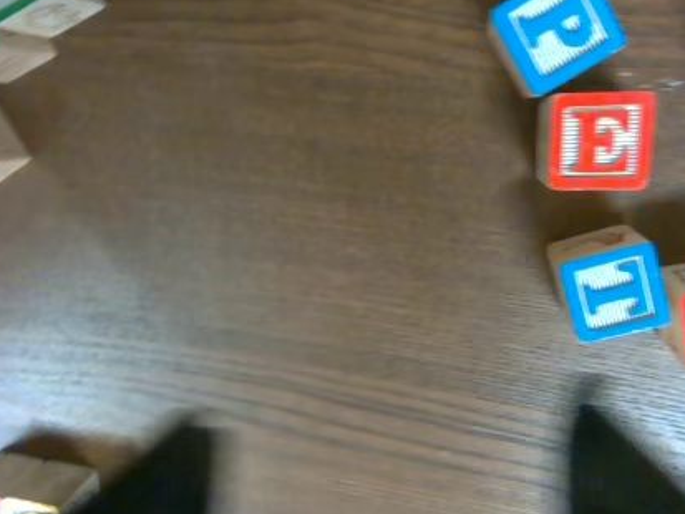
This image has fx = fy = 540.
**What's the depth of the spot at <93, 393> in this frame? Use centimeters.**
Roughly 27.1 centimeters.

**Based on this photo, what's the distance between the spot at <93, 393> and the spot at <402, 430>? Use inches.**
roughly 6.0 inches

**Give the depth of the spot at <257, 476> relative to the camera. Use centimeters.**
26.4 centimeters.

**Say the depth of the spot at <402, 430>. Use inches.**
9.5 inches, roughly.

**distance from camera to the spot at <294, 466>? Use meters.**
Its depth is about 0.258 meters.

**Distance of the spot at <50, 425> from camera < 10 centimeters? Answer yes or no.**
no

